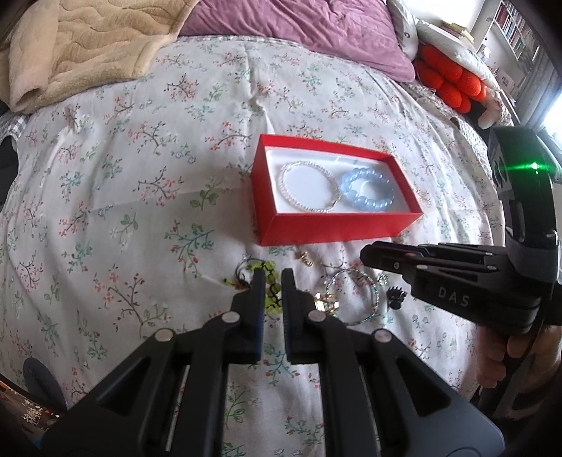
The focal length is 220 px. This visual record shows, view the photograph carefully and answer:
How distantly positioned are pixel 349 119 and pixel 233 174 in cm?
25.5

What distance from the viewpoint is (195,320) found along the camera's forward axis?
0.517 feet

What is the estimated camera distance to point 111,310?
0.459 feet

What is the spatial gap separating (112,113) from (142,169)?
0.18 metres

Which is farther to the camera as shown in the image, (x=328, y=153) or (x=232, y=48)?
(x=232, y=48)

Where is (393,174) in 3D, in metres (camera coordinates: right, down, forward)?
(0.159, -0.061, 0.247)

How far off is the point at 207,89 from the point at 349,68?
35.1 cm

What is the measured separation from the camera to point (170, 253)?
0.586 ft

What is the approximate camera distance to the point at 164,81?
0.27 m

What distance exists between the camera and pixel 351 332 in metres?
0.07

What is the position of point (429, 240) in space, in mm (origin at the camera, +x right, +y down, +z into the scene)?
(230, 28, 254)

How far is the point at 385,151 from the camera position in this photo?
12.73 inches

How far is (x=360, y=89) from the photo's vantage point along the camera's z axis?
0.38m

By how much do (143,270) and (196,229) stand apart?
0.210 ft

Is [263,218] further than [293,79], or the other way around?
[293,79]

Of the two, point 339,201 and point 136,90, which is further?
point 136,90

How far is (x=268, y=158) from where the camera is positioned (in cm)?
20.7
